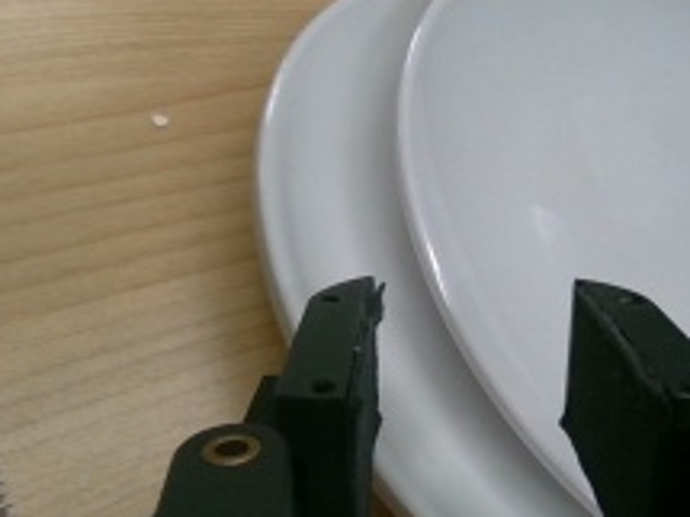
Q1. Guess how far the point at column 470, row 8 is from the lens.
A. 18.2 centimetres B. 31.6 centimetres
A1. A

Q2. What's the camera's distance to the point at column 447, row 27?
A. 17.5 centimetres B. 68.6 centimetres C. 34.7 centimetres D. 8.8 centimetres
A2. A

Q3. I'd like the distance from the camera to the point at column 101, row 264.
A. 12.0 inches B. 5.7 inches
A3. B

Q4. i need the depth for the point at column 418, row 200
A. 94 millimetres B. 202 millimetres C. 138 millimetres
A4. C

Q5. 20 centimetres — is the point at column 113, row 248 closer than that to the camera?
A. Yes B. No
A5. A

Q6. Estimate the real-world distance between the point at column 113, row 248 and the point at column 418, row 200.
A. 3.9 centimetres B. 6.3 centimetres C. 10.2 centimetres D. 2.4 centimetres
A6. B

